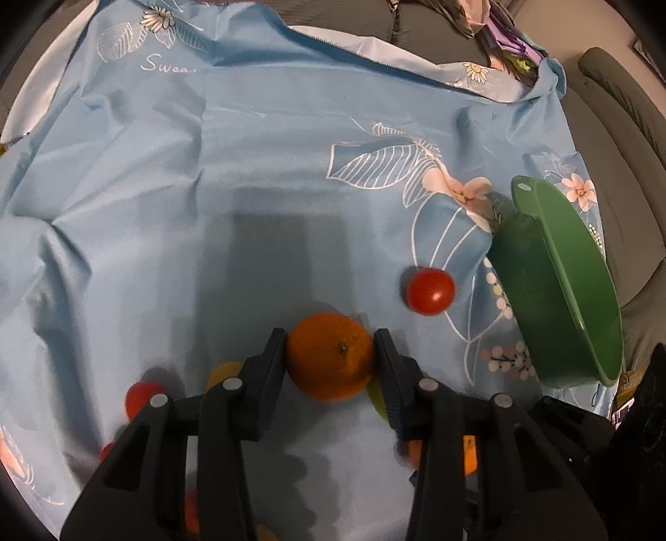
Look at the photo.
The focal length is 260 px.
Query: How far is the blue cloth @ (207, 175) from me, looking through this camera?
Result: Maybe 12.5 cm.
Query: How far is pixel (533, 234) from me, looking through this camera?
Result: Maybe 13.0 cm.
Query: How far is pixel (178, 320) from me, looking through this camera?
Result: Maybe 11.6 cm.
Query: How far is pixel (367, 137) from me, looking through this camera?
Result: Maybe 22.3 cm.
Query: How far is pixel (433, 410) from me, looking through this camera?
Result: Maybe 6.3 cm.
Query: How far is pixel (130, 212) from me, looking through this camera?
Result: Maybe 10.9 cm.
